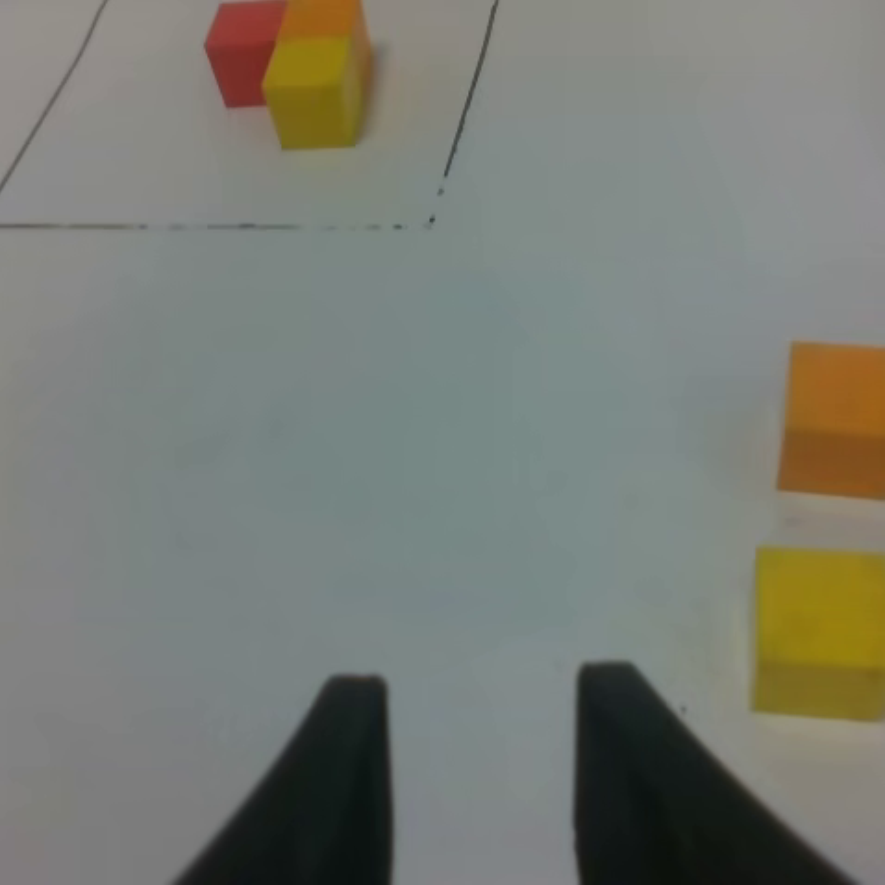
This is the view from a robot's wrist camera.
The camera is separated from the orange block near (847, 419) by 39.0 centimetres.
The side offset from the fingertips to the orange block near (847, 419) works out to 14.3 centimetres to the right.
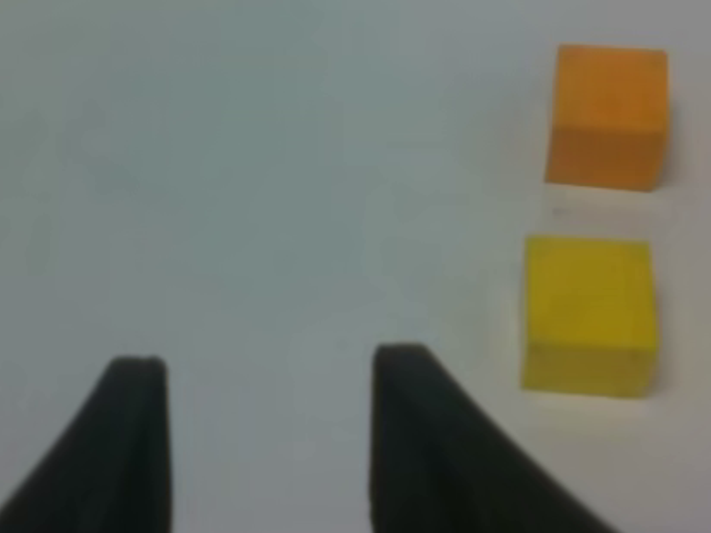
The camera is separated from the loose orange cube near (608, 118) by 39.0 centimetres.
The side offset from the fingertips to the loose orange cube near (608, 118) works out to 14.2 centimetres to the right.
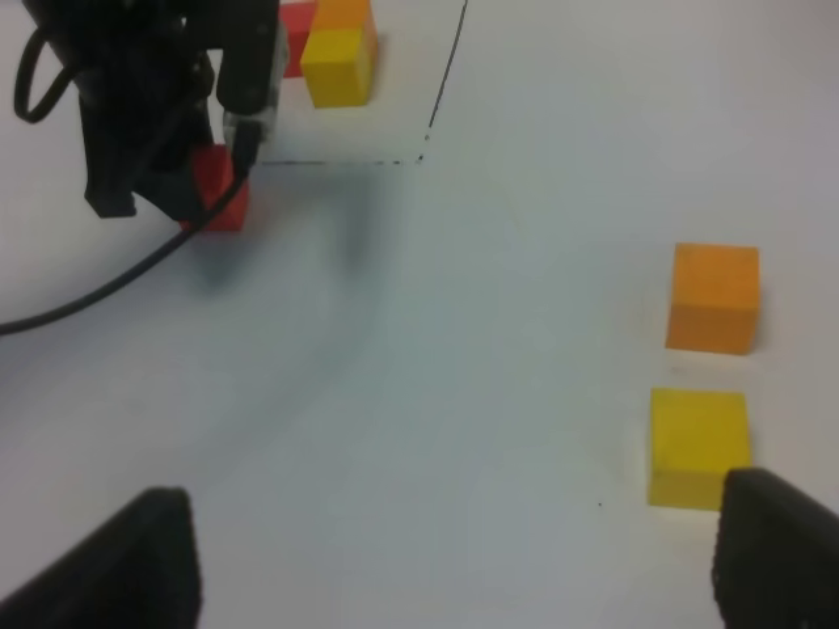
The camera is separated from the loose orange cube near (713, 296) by 39.0 centimetres.
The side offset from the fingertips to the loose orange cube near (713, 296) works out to 14.2 centimetres to the right.
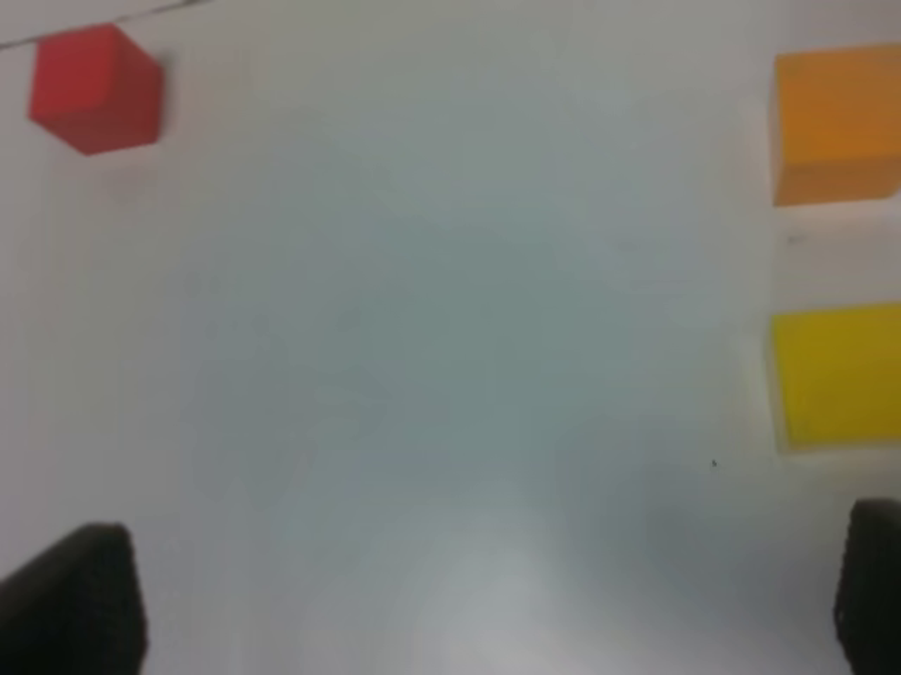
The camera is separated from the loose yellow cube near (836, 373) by 26.1 centimetres.
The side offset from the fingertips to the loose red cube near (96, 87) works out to 15.2 centimetres to the left.
